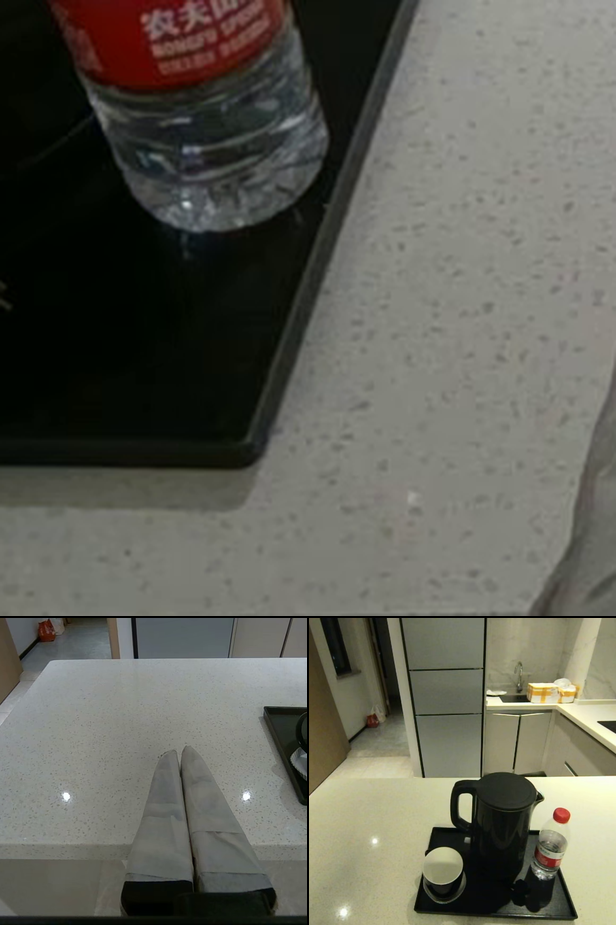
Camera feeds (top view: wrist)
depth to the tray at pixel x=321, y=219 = 16.5 inches
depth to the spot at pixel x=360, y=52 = 19.2 inches
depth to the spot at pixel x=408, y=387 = 15.0 inches
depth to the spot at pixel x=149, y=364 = 16.1 inches
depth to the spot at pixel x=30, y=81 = 18.1 inches
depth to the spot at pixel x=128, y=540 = 14.7 inches
